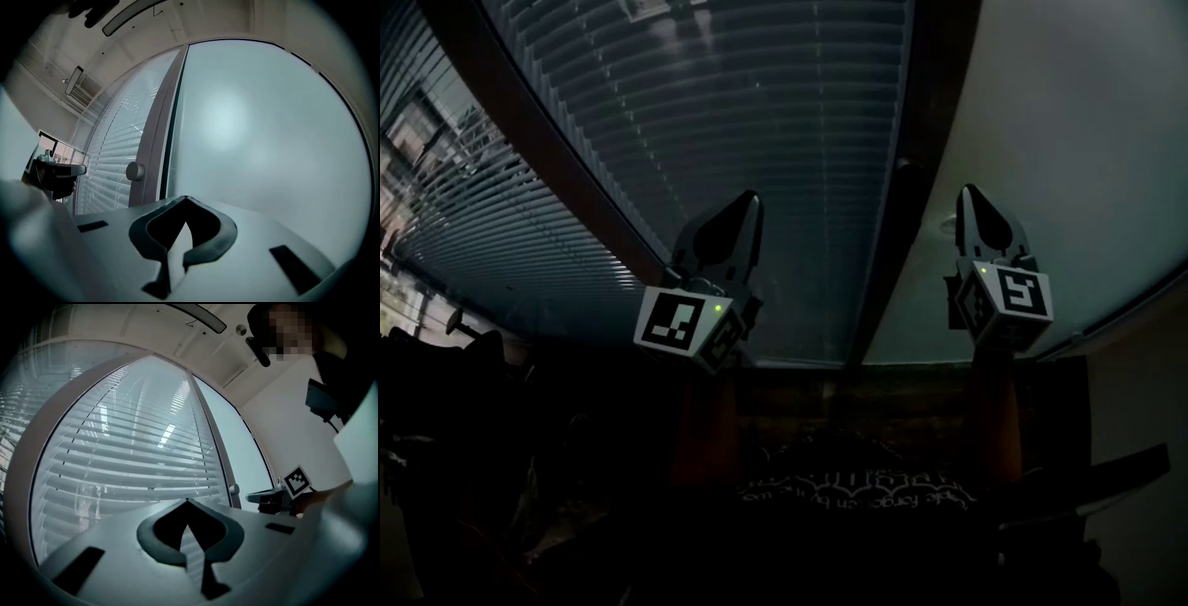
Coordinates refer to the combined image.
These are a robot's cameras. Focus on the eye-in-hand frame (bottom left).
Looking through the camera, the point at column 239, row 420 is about 39.4 inches away.
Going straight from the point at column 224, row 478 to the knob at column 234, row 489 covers 1.6 inches.
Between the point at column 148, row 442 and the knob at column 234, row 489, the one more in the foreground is the point at column 148, row 442.
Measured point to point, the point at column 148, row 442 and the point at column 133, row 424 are 2.1 inches apart.
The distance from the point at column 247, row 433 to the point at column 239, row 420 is 9.1 inches.
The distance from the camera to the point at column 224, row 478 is 9.4 inches.
